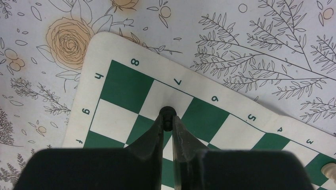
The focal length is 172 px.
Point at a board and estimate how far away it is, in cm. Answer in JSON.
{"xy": [126, 83], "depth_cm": 14.4}
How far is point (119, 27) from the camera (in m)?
0.127
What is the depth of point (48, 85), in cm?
14.6
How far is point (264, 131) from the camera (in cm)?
16.2
